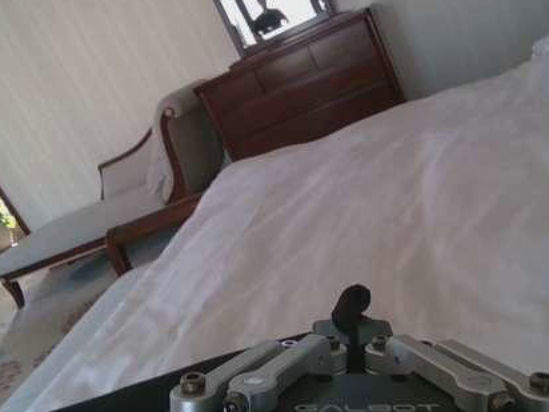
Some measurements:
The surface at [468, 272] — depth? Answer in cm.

roughly 61 cm

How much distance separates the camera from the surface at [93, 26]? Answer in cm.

roughly 370 cm

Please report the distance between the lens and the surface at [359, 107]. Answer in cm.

roughly 303 cm

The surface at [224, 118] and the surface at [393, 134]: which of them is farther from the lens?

the surface at [224, 118]

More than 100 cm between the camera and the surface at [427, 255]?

no

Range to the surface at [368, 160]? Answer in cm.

roughly 116 cm

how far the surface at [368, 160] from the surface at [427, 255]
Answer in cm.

roughly 50 cm

